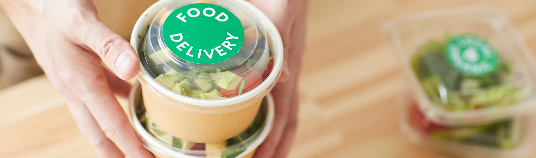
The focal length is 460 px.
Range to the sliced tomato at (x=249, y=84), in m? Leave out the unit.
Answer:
0.413
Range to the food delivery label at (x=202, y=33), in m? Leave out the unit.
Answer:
0.413
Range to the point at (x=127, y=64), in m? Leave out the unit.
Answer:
0.385
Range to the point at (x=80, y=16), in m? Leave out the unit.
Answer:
0.453
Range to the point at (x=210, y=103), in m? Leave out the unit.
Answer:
0.387
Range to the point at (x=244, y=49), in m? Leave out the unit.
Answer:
0.420
